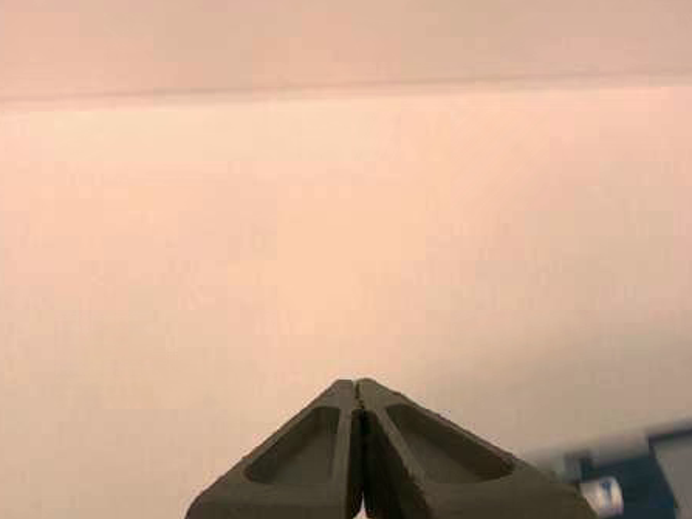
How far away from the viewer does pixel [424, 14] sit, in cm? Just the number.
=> 63.2
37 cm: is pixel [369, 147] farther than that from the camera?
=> yes
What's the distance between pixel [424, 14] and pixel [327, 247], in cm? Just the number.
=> 24.0
